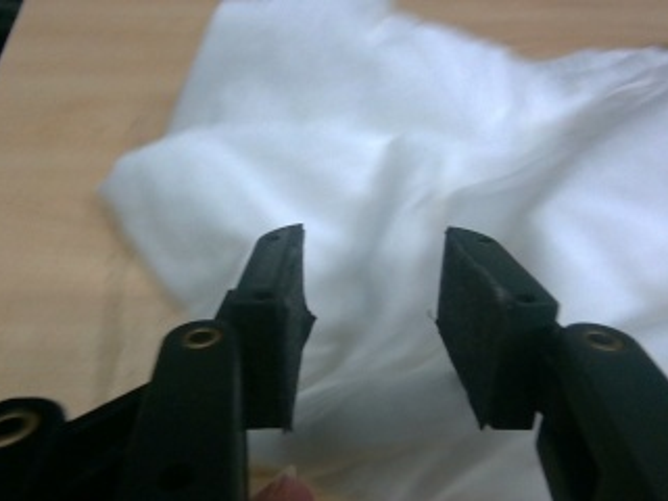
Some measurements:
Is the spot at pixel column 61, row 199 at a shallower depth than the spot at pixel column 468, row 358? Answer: No
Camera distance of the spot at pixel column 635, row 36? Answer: Approx. 34.2 centimeters
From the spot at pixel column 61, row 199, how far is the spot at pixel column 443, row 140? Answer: Approx. 19.5 centimeters
